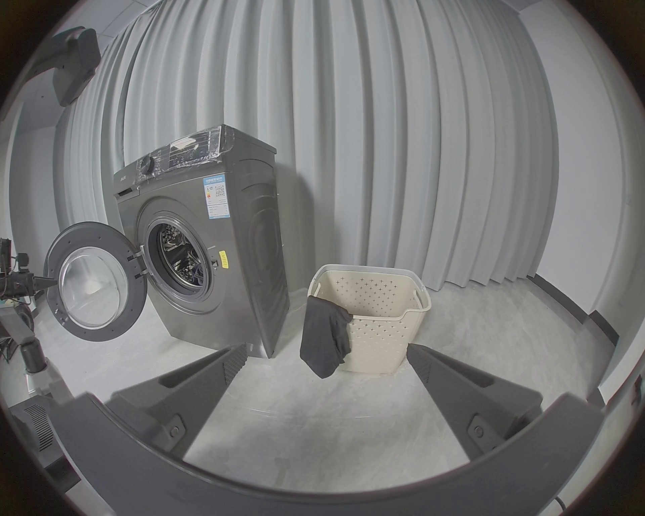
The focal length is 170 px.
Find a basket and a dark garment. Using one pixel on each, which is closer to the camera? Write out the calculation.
Basket: pixel (388, 301), depth ≈ 72.2 cm
Dark garment: pixel (326, 339), depth ≈ 46.9 cm
Comparison: 46.9 < 72.2
Answer: dark garment
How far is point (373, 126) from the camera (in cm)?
74.7
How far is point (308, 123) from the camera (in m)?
0.732
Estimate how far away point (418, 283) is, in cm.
58.6
